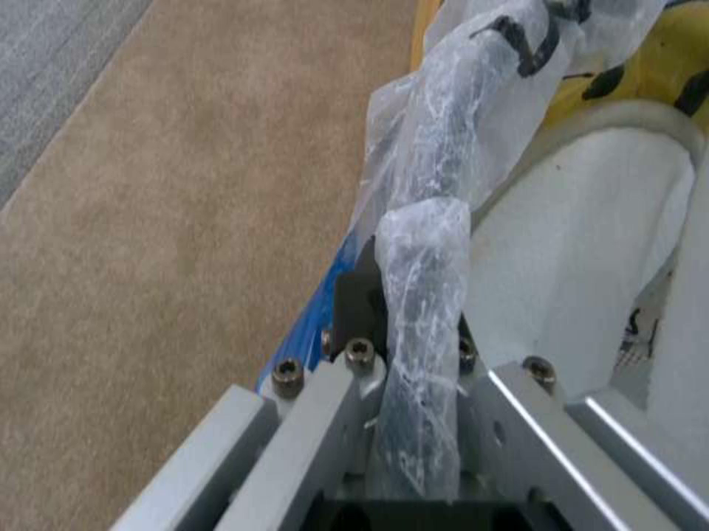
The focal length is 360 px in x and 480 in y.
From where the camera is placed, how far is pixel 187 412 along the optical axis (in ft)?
1.284

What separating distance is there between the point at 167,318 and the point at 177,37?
1.564 ft

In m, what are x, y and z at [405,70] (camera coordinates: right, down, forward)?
(0.102, -0.286, 0.715)

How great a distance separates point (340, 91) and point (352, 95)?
0.074 feet

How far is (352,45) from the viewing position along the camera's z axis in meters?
0.739

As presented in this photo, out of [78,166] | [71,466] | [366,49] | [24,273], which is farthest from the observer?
[366,49]

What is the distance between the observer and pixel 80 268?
0.458 m

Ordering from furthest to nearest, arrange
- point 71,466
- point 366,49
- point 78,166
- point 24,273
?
point 366,49, point 78,166, point 24,273, point 71,466

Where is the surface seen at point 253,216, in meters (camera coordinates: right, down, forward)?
(-0.144, -0.050, 0.522)

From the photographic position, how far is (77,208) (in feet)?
1.637

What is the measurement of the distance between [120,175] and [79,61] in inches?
9.96

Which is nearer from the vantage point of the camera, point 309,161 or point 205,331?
point 205,331

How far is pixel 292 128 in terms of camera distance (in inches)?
24.12

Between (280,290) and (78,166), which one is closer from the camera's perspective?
(280,290)

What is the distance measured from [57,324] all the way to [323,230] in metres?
0.334

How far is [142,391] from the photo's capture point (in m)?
0.396

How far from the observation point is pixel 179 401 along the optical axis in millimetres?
396

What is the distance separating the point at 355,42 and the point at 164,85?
0.371 meters

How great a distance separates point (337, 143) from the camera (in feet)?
1.987

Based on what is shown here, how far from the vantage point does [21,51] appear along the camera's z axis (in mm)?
646

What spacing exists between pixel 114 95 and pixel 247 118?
9.03 inches

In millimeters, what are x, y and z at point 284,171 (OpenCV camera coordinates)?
(-108, -108, 567)

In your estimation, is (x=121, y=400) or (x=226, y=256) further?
(x=226, y=256)
